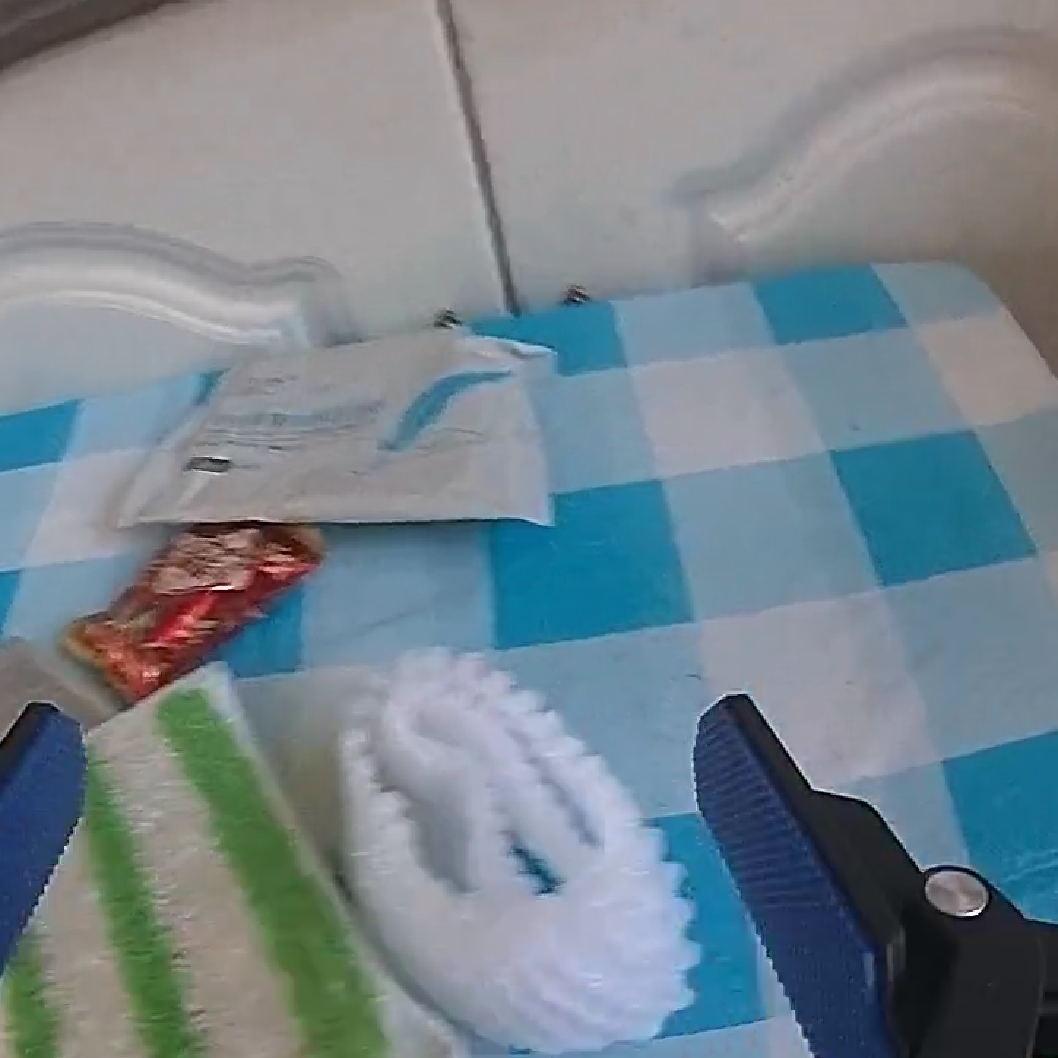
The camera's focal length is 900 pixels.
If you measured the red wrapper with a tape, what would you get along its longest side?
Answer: It measures roughly 7.4 centimeters.
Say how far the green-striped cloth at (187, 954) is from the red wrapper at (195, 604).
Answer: I get 11.7 centimeters.
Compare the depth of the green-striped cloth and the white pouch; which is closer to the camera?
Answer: The green-striped cloth is closer.
